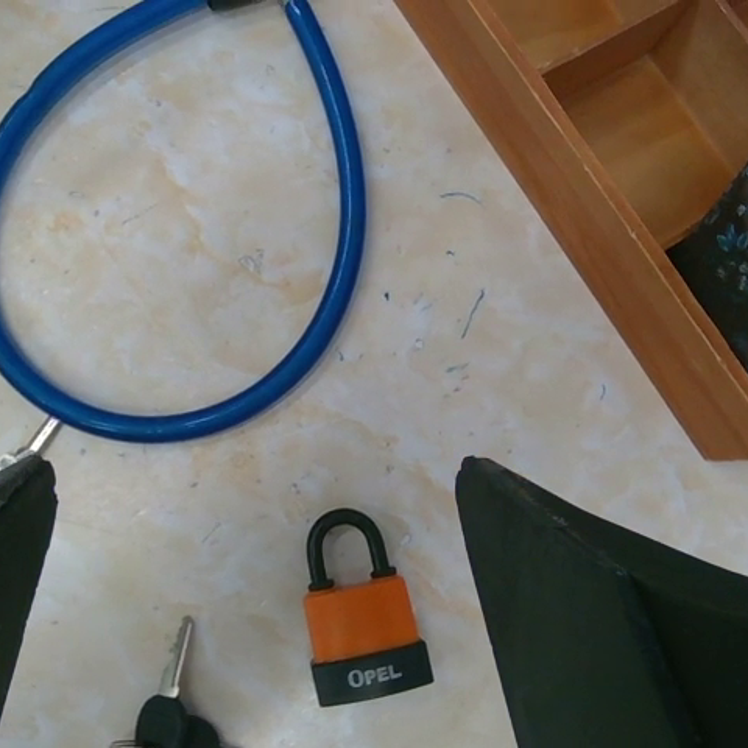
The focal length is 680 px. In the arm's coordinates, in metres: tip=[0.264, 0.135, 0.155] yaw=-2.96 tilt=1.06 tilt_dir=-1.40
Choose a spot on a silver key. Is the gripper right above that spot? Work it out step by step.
Silver key: pixel (170, 681)
Spot straight below the gripper: (262, 490)
Gap right in the image ≈ -0.036 m
Gap up in the image ≈ -0.077 m
Image right, in the arm's axes = (cos(yaw), sin(yaw)) = (cos(-2.96), sin(-2.96)) = (-0.984, -0.181)
Image up, in the arm's axes = (-sin(yaw), cos(yaw)) = (0.181, -0.984)
Move = gap right × image right + gap up × image up = -0.036 × (-0.984, -0.181) + (-0.077) × (0.181, -0.984) = (0.021, 0.082) m
New position = tip + move = (0.264, 0.135) + (0.021, 0.082) = (0.285, 0.217) m
Distance to move = √(0.021² + 0.082²) = 0.085 m
Lined up (within 0.02 m)? 0.085 ≥ 0.02, so no
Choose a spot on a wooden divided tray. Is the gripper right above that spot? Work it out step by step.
Wooden divided tray: pixel (625, 94)
Spot straight below the gripper: (262, 490)
Gap right in the image ≈ 0.169 m
Gap up in the image ≈ 0.183 m
Image right, in the arm's axes = (cos(yaw), sin(yaw)) = (cos(-2.96), sin(-2.96)) = (-0.984, -0.181)
Image up, in the arm's axes = (-sin(yaw), cos(yaw)) = (0.181, -0.984)
Move = gap right × image right + gap up × image up = 0.169 × (-0.984, -0.181) + 0.183 × (0.181, -0.984) = (-0.133, -0.211) m
New position = tip + move = (0.264, 0.135) + (-0.133, -0.211) = (0.131, -0.076) m
Distance to move = √((-0.133)² + (-0.211)²) = 0.249 m
Lined up (within 0.02 m)? 0.249 ≥ 0.02, so no
